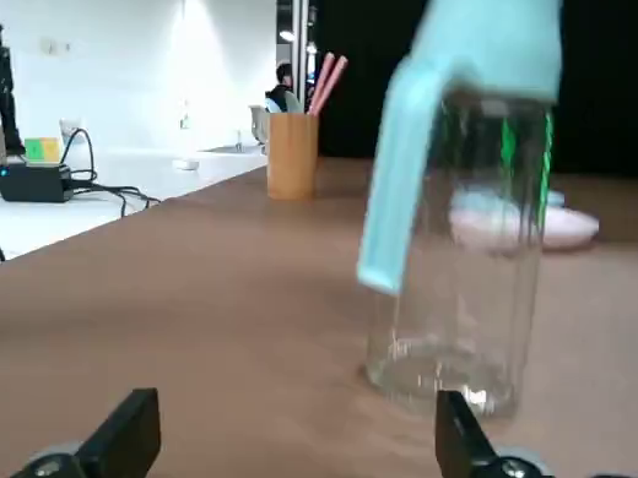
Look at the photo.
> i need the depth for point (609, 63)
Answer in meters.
1.170m
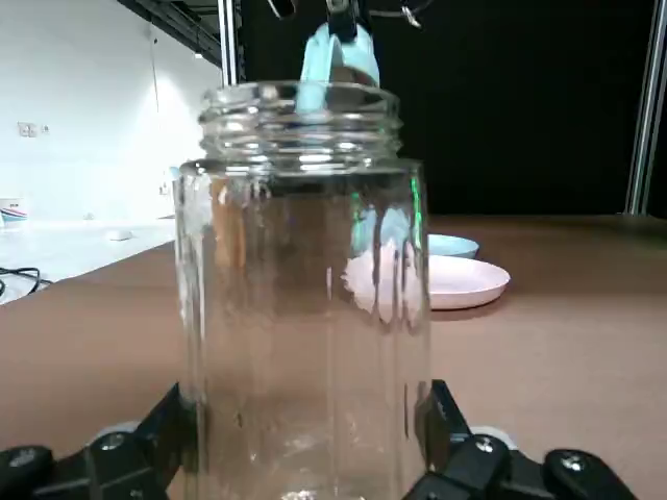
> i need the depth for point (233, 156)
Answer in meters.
0.105m
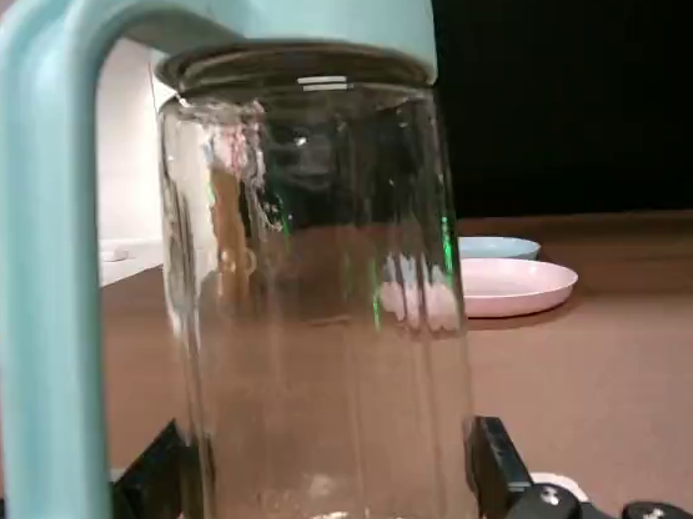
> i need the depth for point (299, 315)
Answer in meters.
0.108m
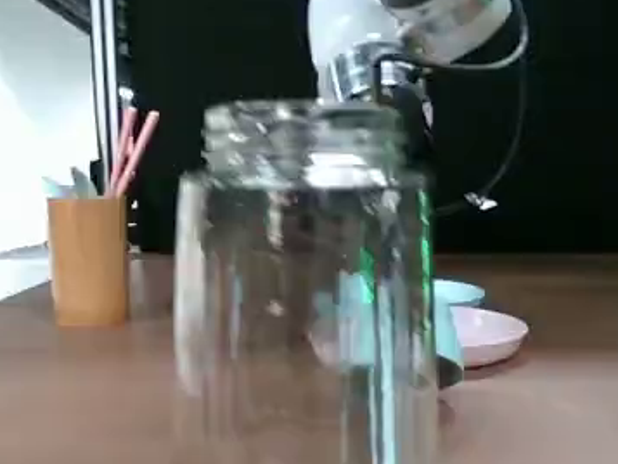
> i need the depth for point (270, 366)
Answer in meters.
0.174m
